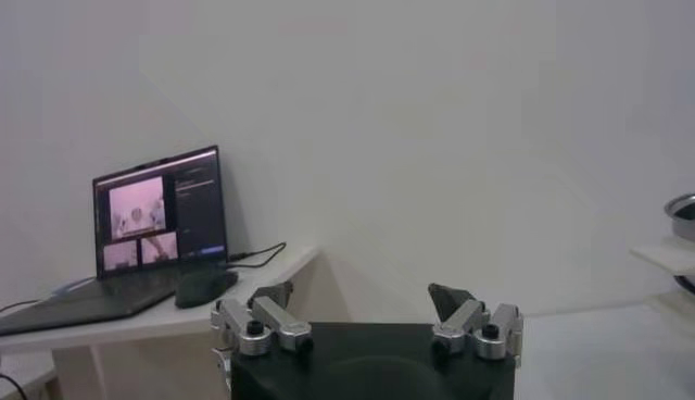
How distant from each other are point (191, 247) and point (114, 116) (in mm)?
375

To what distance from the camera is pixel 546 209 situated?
2.116 ft

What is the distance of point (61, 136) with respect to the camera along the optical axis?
34.05 inches

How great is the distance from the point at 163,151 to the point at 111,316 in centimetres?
43.5

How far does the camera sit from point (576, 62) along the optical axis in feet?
2.002

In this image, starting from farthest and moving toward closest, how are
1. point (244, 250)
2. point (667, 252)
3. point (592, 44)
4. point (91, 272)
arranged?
point (91, 272) > point (244, 250) > point (592, 44) > point (667, 252)

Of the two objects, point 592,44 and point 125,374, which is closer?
point 592,44

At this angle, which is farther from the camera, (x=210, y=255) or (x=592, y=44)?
(x=210, y=255)

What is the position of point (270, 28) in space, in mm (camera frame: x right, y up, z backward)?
(-159, 350, -722)

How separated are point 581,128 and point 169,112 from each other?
829mm

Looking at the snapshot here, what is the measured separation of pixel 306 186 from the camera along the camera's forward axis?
74.0 cm

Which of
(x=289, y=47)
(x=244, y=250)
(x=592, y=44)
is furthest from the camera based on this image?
(x=244, y=250)

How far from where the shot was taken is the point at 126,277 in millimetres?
746

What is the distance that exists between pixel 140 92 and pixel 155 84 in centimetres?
4.5

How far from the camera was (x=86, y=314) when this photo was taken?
0.512m

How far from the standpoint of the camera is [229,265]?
0.688 meters

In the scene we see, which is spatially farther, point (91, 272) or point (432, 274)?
point (91, 272)

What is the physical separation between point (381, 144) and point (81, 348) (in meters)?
0.731

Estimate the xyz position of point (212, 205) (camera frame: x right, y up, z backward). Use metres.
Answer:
(-0.285, -0.009, -0.742)

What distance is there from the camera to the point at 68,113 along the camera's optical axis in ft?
2.801

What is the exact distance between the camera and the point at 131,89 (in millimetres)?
809

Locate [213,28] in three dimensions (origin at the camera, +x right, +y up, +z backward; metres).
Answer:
(-0.287, 0.364, -0.749)

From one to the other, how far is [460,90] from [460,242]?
0.284 metres
